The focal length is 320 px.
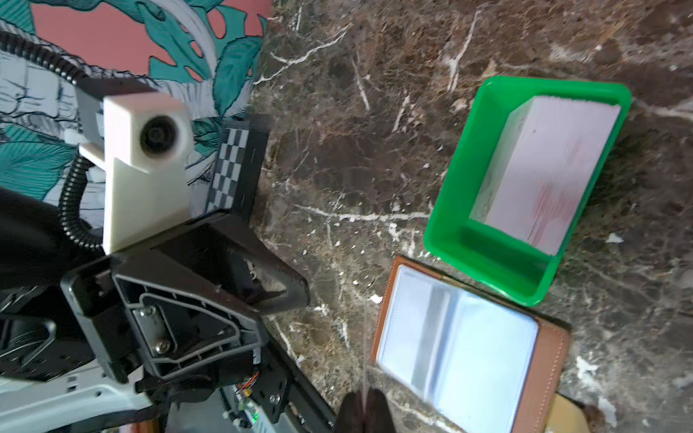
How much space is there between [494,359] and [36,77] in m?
0.70

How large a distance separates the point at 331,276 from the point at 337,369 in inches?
3.94

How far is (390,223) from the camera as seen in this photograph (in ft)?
1.12

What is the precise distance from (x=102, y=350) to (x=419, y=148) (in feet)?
0.93

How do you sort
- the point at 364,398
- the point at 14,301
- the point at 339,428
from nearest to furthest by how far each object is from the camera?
the point at 339,428 < the point at 14,301 < the point at 364,398

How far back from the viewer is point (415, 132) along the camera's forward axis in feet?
1.09

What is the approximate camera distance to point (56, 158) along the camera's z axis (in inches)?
21.48

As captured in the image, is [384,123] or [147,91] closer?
[147,91]

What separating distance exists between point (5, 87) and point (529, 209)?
27.42 inches

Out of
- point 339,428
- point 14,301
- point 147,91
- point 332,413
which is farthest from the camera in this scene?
point 332,413

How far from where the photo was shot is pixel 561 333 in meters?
0.21

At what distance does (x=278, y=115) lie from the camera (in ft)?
1.84

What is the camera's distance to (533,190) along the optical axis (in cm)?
19.8

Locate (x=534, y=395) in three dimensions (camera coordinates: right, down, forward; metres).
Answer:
(0.130, 0.115, 0.212)

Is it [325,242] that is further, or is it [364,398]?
[325,242]

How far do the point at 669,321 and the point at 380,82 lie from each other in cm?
32.5

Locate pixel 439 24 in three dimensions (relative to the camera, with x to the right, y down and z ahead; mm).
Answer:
(96, -183, 329)

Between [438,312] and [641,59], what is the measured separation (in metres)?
0.22

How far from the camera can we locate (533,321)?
219 millimetres

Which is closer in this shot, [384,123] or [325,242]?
[384,123]

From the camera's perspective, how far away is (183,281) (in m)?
0.16

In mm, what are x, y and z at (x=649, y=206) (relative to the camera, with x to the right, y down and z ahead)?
(185, -6, 187)

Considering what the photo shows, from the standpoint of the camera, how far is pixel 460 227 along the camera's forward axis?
0.27 metres
